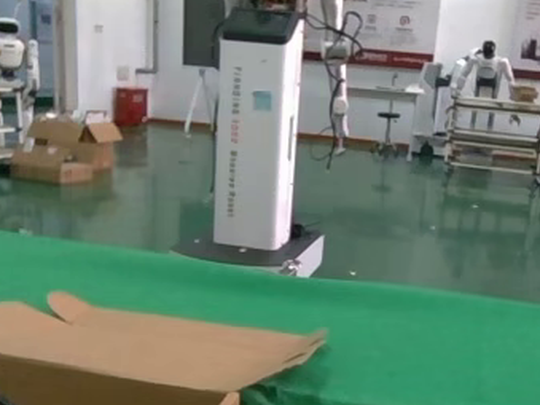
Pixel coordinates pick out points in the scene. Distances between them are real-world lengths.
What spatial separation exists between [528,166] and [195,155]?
3.150 metres

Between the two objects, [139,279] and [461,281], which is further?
[461,281]

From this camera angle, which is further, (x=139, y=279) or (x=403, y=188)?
(x=403, y=188)

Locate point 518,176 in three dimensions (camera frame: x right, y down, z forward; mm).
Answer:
(2353, -259, 5703)

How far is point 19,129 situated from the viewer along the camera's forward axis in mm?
5349

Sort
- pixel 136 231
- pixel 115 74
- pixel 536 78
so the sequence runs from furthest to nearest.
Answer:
pixel 115 74, pixel 536 78, pixel 136 231

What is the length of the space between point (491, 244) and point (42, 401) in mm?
3622

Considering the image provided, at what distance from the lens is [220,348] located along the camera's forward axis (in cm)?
60.5

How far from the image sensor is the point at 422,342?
2.094ft

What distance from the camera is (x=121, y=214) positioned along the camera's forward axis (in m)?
4.136

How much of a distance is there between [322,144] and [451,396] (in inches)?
228.90

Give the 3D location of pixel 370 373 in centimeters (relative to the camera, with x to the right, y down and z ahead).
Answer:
(9.4, 16.2, 57.3)

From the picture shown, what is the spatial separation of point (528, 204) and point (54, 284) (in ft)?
15.028

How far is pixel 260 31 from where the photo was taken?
2.513 meters

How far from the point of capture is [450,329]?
2.195 ft

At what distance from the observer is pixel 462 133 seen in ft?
18.842

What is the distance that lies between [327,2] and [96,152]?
3141 millimetres

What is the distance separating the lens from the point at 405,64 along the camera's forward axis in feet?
20.669

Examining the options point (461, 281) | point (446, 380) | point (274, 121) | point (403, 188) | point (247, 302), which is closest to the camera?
point (446, 380)

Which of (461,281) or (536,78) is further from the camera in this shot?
(536,78)

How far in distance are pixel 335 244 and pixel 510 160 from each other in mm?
2917

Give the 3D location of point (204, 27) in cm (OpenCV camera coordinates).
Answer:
(-64.5, -178.4, 674.4)

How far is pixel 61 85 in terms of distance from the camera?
21.343 feet
